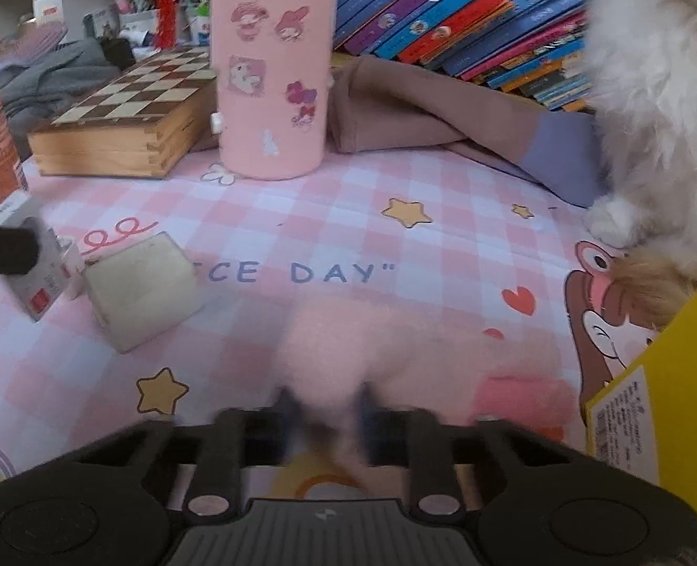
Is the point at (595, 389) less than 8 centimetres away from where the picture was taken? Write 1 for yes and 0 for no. 0
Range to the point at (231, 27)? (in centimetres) 20.2 centimetres.
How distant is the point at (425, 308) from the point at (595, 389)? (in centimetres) 11.5 centimetres.
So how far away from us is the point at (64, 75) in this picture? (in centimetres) 30.4 centimetres.
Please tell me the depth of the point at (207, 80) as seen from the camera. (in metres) 0.310 metres.
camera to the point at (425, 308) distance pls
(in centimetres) 21.5 centimetres.
